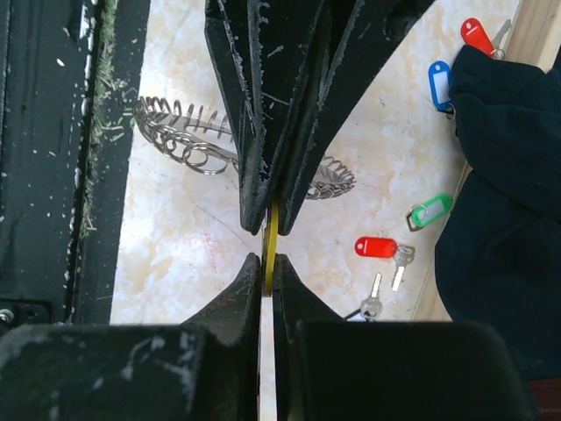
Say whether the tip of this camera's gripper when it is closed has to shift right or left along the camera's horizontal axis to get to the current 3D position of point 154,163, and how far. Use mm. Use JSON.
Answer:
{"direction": "left", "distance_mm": 114}

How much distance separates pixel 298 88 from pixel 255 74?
0.011 metres

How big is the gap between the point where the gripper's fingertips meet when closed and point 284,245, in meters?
0.209

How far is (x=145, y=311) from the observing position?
346mm

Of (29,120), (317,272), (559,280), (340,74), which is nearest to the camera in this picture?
(340,74)

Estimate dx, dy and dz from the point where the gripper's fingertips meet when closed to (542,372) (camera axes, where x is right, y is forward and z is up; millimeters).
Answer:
(162, 56, -76)

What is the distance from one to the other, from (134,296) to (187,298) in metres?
0.051

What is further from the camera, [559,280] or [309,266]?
[309,266]

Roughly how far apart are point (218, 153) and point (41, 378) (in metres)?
0.309

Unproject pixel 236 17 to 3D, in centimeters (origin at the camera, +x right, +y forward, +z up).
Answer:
(-1.3, 10.1, 5.8)

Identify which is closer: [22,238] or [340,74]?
[340,74]

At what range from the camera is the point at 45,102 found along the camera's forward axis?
0.963ft

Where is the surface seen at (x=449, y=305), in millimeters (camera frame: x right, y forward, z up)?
(140, 283, -76)

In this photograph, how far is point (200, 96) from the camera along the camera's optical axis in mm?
316

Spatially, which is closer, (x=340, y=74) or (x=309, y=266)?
(x=340, y=74)

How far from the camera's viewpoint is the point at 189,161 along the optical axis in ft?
1.069

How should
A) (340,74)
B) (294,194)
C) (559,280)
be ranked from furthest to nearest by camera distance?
(559,280) → (294,194) → (340,74)

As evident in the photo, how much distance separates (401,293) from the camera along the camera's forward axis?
15.46 inches

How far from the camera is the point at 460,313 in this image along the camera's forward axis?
0.269 metres

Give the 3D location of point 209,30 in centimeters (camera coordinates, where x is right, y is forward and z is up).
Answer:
(-2.5, 12.1, 6.5)

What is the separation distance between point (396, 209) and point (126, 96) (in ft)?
0.964

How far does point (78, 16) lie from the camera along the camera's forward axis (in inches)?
11.29

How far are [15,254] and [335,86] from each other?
347mm

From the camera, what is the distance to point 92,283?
1.141ft

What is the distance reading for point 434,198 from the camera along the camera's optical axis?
1.232ft

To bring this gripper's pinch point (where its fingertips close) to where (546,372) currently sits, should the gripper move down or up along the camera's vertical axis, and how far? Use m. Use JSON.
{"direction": "down", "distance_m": 0.075}

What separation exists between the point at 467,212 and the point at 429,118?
0.351ft
